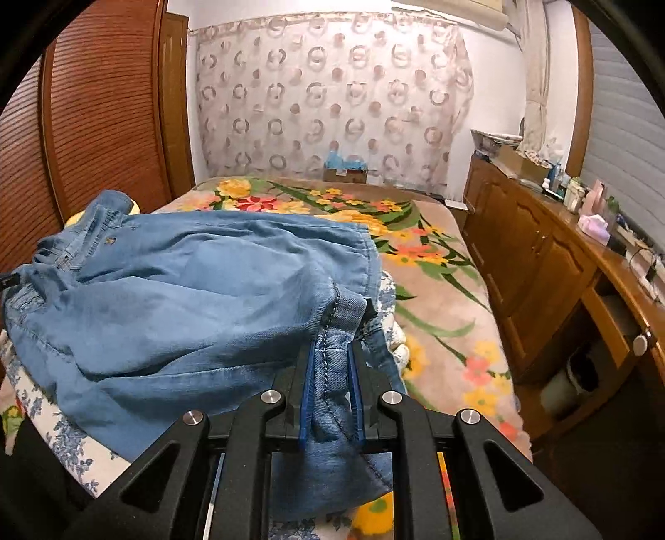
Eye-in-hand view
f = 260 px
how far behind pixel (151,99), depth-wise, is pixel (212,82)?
0.646 meters

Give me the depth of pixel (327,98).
1.529 meters

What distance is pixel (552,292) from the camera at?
0.764 meters

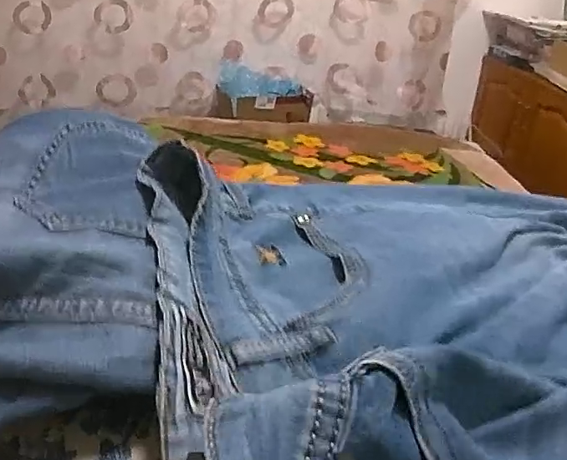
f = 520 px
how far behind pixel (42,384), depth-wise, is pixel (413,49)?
1.827 meters

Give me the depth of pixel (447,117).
2.192 meters

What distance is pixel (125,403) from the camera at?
0.219 meters

